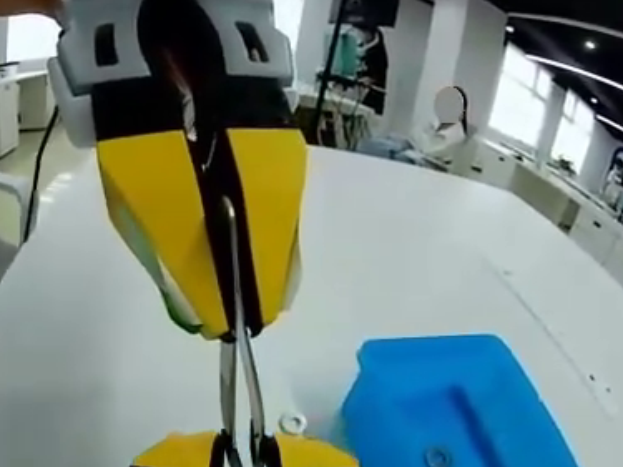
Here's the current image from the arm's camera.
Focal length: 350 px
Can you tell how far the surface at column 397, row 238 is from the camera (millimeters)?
approximately 457mm
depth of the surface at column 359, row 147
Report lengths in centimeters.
approximately 234.4cm
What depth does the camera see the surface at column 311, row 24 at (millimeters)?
approximately 3758mm
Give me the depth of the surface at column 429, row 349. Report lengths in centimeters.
approximately 20.2cm
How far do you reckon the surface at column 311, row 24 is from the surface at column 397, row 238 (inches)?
approximately 164.5in
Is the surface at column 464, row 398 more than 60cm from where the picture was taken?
no
